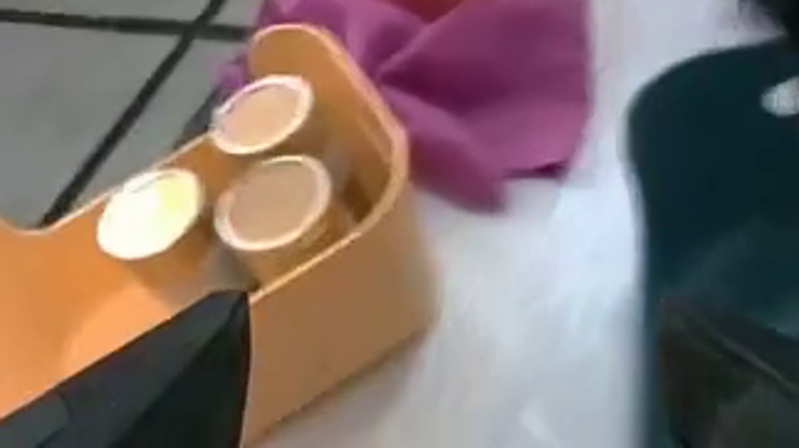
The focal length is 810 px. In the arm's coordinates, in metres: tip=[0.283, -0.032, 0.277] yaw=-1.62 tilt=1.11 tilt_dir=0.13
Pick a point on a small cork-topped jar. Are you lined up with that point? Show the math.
Small cork-topped jar: at (285, 219)
Where the gripper would land if lowered vertically: below the image
Error right in the image ≈ -0.125 m
Error up in the image ≈ 0.186 m
Image right, in the arm's axes = (cos(yaw), sin(yaw)) = (cos(-1.62), sin(-1.62)) = (-0.049, -0.999)
Image up, in the arm's axes = (-sin(yaw), cos(yaw)) = (0.999, -0.049)
Move = error right · image right + error up · image up = -0.125 · (-0.049, -0.999) + 0.186 · (0.999, -0.049) = (0.192, 0.116) m
New position = tip + move = (0.283, -0.032) + (0.192, 0.116) = (0.475, 0.084) m
Distance to move = √(0.192² + 0.116²) = 0.224 m
Lined up (within 0.02 m)? 0.224 ≥ 0.02, so no
